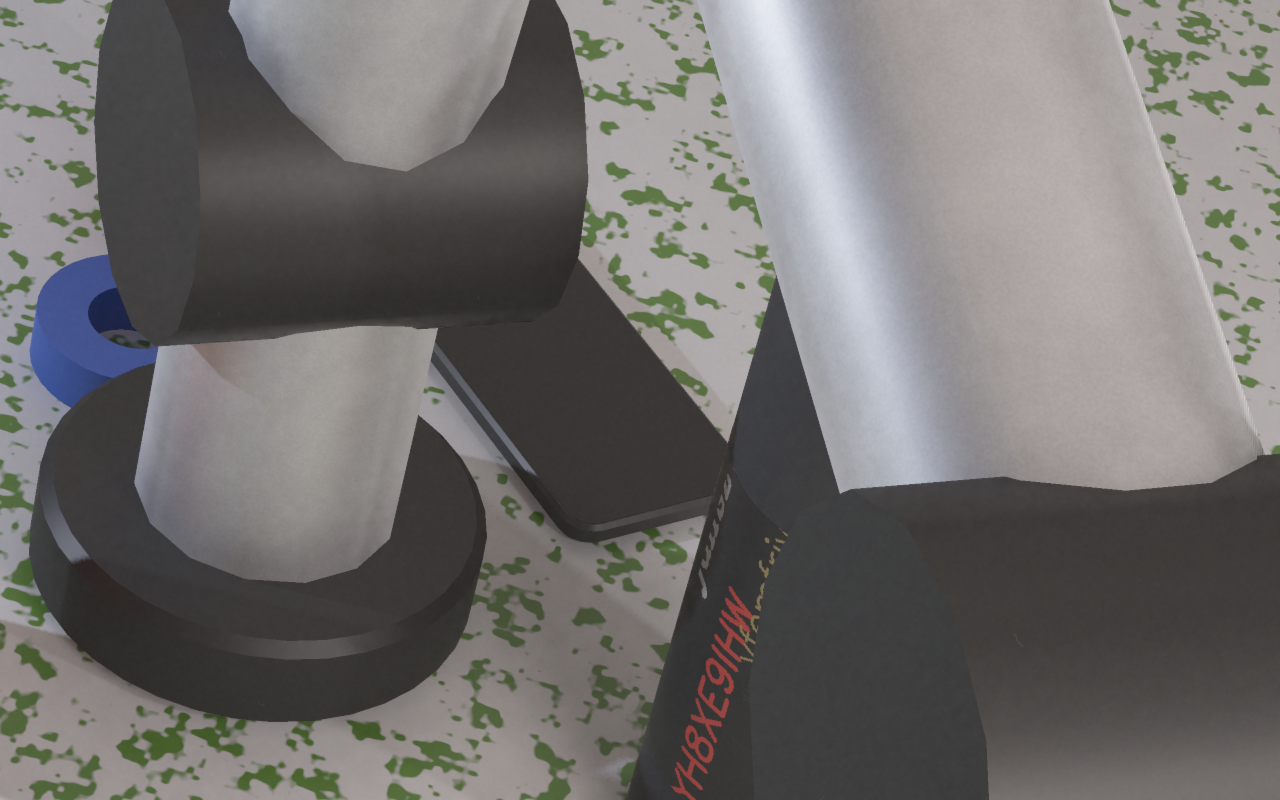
Q1. Please tell me the depth of the spot at x=691, y=300 as seen from the camera.
A1. Roughly 5.4 feet

Q2. What is the Euclidean distance between the spot at x=295, y=323 and the phone @ x=586, y=415?
A2. Roughly 0.8 feet

Q3. How long would a straight line from the spot at x=577, y=5 to the spot at x=696, y=302 be?
A3. Roughly 0.6 feet

Q4. Give me the range from the camera to the phone @ x=586, y=415.
A4. Roughly 5.1 feet

Q5. From the spot at x=691, y=300, how far is the spot at x=332, y=478?
A5. Roughly 0.9 feet

Q6. Is the spot at x=141, y=36 nearer than 8 feet to the camera or not?
A6. Yes

Q7. Is the spot at x=431, y=373 nearer than 12 feet to the camera or not?
A7. Yes

Q8. Guess how far the spot at x=577, y=5 is from the lens.
A8. Roughly 5.8 feet

